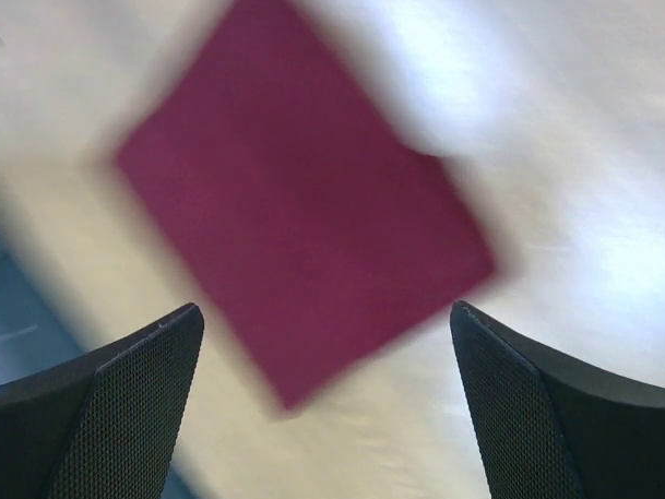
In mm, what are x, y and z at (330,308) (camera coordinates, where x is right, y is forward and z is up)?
(-2, 323, -44)

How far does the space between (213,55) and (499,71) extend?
214 mm

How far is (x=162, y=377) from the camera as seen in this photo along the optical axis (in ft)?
0.38

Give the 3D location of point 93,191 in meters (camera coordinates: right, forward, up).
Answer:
(-0.232, 0.418, 0.056)

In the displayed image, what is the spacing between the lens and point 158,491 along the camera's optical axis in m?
0.11

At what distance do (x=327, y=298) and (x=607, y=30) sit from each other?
0.780ft

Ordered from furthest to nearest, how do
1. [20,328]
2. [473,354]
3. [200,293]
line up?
[20,328] → [200,293] → [473,354]

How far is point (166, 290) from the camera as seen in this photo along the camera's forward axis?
395mm

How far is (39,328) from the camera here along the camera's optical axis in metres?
0.49

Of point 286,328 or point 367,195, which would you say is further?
point 286,328

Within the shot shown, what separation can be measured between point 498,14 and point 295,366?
0.921ft

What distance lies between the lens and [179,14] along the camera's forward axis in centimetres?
34.4

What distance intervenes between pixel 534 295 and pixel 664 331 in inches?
2.77

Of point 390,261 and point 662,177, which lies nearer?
point 662,177

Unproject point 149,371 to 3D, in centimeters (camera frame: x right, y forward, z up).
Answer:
(-4.6, 10.8, -3.1)

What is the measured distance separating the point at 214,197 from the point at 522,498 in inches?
12.22

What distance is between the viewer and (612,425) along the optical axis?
0.194ft

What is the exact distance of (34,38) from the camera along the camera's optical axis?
0.42 metres

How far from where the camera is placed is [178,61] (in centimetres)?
35.1

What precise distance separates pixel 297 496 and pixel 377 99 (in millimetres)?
328

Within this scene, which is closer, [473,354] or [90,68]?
[473,354]

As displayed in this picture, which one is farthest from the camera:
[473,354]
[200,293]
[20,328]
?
[20,328]

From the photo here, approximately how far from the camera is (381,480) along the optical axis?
0.33 meters
